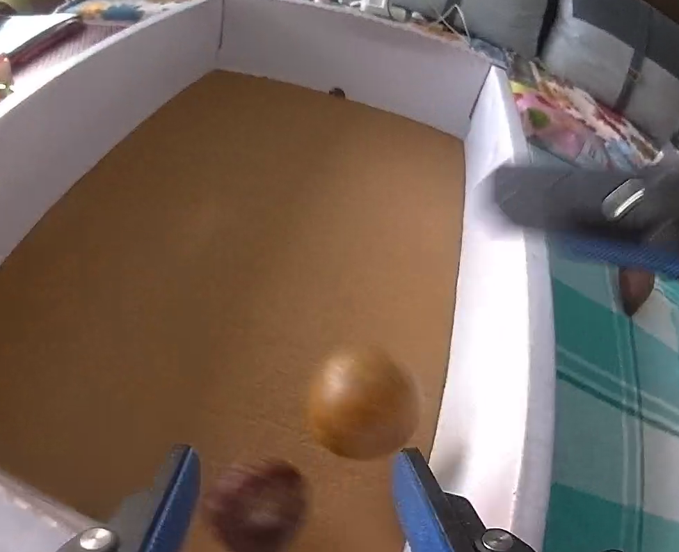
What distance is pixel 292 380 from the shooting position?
0.219m

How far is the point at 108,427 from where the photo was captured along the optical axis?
178mm

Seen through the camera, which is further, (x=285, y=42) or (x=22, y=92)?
(x=285, y=42)

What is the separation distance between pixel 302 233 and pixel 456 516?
23.1cm

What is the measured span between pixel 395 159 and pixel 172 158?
191 millimetres

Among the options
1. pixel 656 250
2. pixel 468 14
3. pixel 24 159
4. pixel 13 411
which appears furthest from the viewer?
pixel 468 14

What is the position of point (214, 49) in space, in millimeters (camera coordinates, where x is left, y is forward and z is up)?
(129, 420, 259)

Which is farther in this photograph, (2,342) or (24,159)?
(24,159)

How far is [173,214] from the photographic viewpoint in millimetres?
278

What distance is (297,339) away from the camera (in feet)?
0.775

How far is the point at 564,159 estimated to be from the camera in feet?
1.642

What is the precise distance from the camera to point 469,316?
23.9cm

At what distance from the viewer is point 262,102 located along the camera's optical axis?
403 mm

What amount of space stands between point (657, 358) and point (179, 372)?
0.397m

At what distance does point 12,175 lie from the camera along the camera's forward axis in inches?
8.19

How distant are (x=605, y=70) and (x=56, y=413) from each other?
4.908 ft

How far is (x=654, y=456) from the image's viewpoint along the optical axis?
9.85 inches

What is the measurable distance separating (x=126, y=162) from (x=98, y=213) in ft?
0.201

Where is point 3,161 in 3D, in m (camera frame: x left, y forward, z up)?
(0.197, 0.196, 0.080)

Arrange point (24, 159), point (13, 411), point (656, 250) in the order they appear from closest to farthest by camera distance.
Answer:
point (656, 250) < point (13, 411) < point (24, 159)

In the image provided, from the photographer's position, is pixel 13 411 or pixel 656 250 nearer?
pixel 656 250

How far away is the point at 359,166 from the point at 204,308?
7.49 inches

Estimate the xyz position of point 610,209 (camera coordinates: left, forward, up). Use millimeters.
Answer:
(-57, 78, 16)
